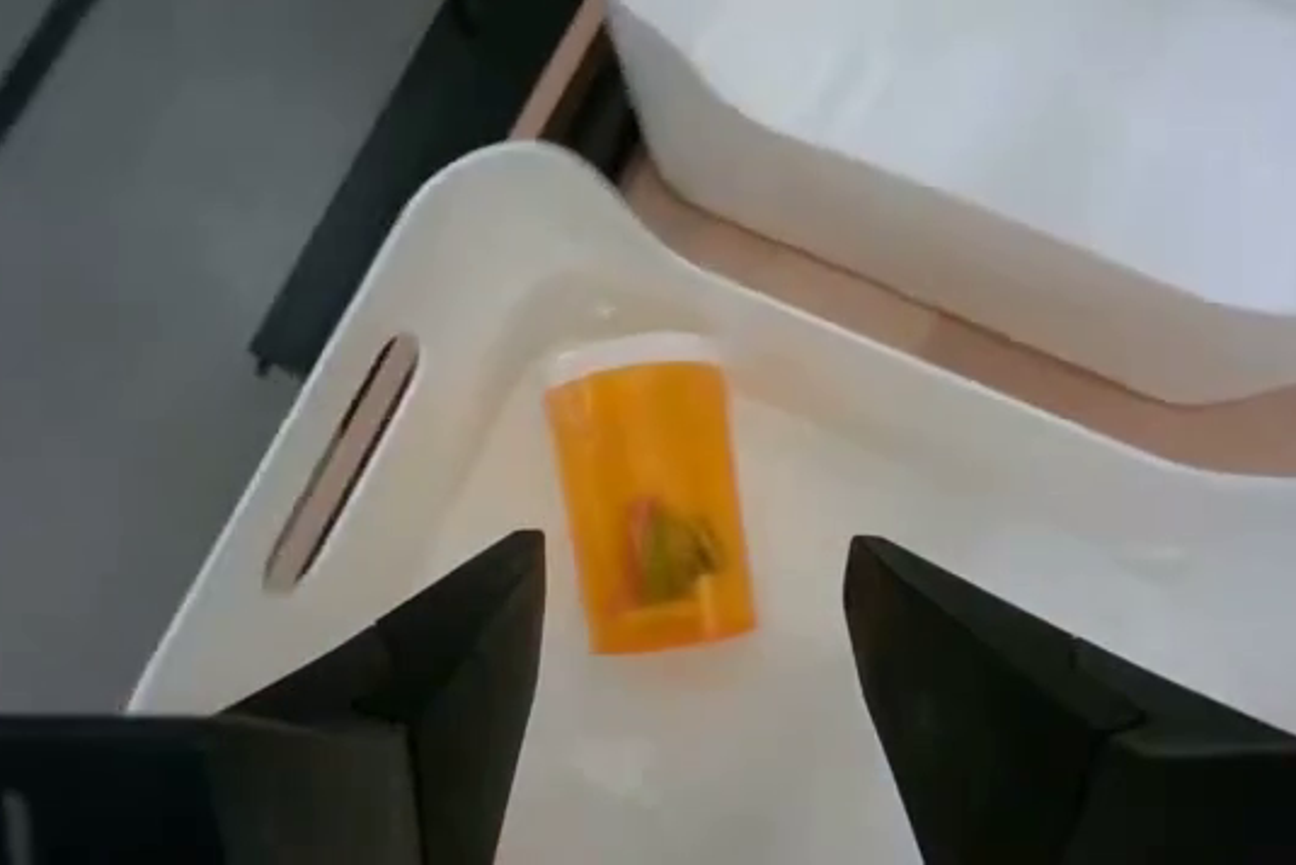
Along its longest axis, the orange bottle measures 6.5 cm.
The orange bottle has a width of 3.7 cm.
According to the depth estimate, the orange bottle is 16.6 cm from the camera.
